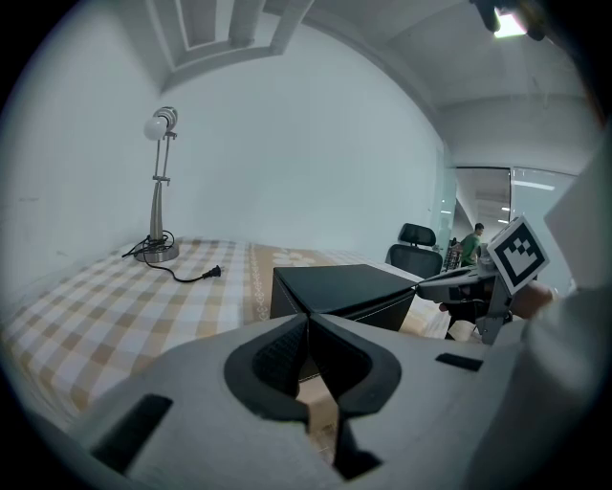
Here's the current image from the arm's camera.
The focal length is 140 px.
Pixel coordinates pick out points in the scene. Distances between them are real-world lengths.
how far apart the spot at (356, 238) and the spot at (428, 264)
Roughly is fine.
0.79 m
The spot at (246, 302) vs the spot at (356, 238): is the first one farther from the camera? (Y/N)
N
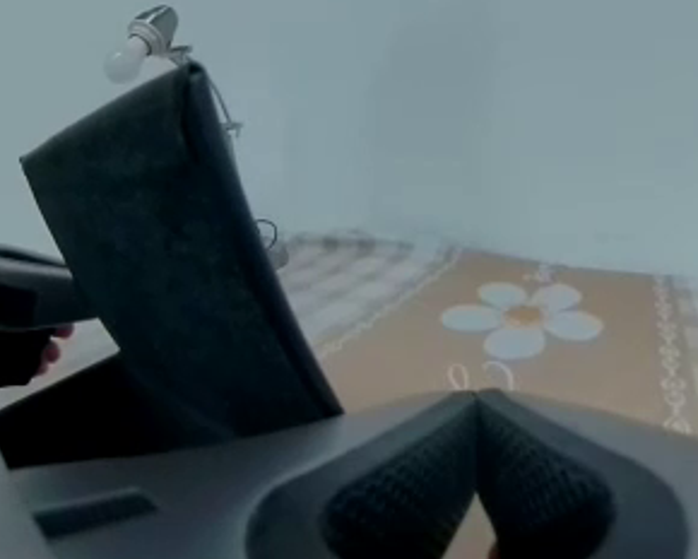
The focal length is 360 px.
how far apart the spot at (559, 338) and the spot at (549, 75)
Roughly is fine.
0.36 m
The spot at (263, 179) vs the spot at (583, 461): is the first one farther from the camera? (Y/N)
Y
